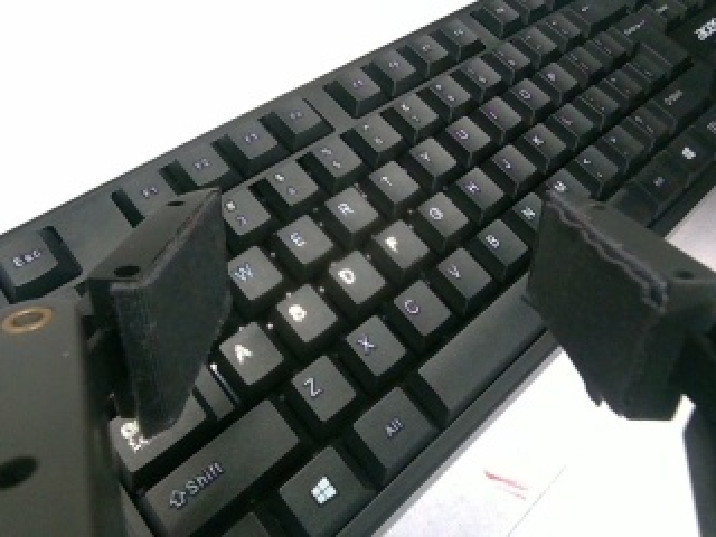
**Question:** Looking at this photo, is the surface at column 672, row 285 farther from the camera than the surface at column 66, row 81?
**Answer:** no

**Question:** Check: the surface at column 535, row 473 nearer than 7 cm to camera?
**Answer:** no

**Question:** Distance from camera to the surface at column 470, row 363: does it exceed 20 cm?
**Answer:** no

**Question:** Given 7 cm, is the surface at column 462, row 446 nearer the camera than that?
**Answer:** no

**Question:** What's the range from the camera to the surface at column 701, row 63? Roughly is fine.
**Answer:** approximately 22 cm

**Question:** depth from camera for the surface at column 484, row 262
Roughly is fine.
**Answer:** approximately 16 cm

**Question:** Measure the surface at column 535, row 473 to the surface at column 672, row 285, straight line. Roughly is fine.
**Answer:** approximately 9 cm

